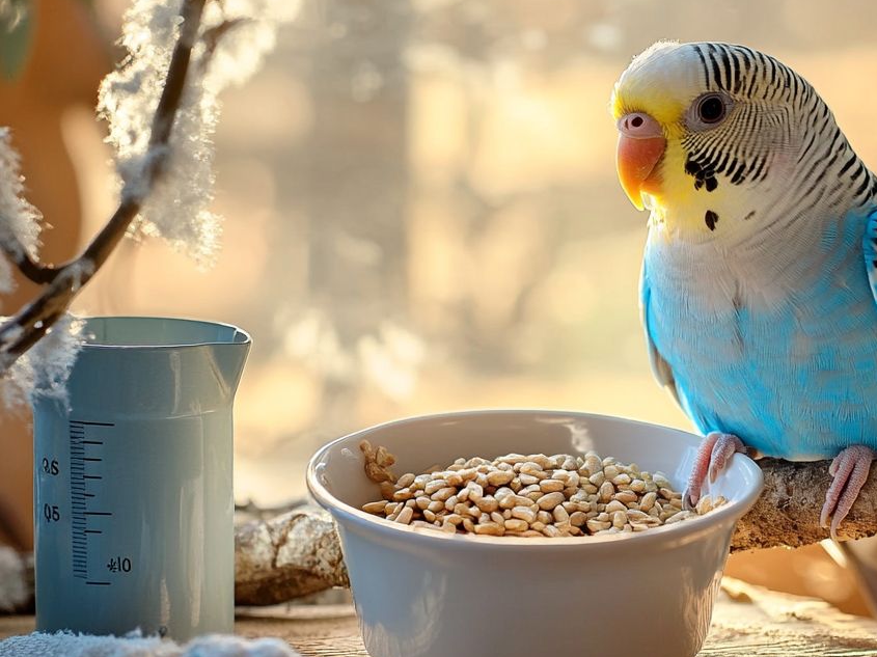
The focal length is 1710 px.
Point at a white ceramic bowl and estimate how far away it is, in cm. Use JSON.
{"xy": [529, 583], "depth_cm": 29.7}
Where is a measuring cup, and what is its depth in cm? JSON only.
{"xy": [139, 482], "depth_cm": 33.1}
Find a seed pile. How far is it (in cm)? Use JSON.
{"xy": [528, 495], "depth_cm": 33.0}
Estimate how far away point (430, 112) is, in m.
0.47
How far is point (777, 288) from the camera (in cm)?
35.6
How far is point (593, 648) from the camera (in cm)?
30.5
